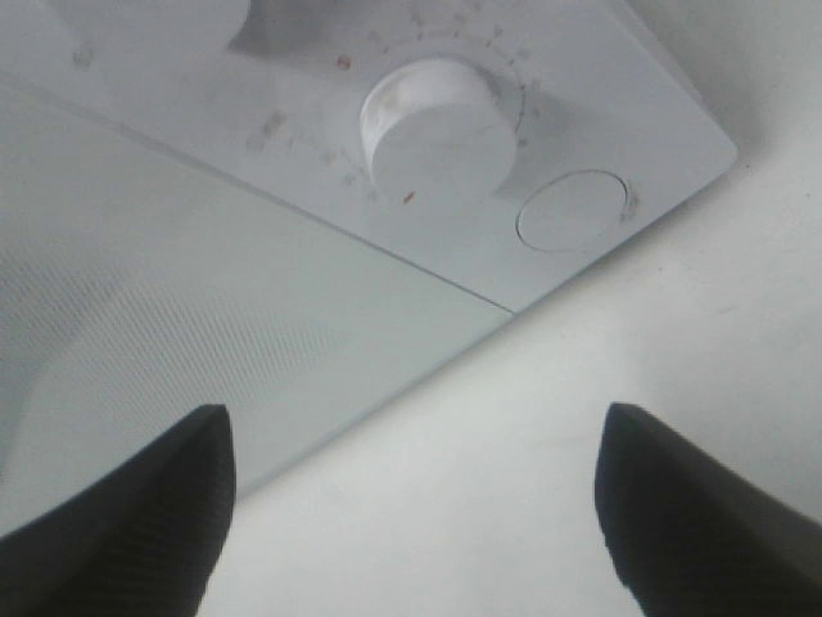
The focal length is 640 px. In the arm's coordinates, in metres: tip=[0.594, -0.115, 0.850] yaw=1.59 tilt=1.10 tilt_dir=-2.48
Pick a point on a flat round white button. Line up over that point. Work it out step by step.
Flat round white button: at (572, 210)
Spot straight below the gripper: (691, 497)
Offset right in the picture ≈ -0.004 m
Offset up in the picture ≈ 0.084 m
Picture right, in the arm's axes = (cos(yaw), sin(yaw)) = (cos(1.59), sin(1.59)) = (-0.019, 1.000)
Picture up, in the arm's axes = (-sin(yaw), cos(yaw)) = (-1.000, -0.019)
Move = offset right × picture right + offset up × picture up = -0.004 × (-0.019, 1.000) + 0.084 × (-1.000, -0.019) = (-0.084, -0.006) m
Goal = tip + move = (0.594, -0.115) + (-0.084, -0.006) = (0.510, -0.121) m
Length of the move = √((-0.084)² + (-0.006)²) = 0.084 m
Already lined up (within 0.02 m)? 0.084 ≥ 0.02, so no
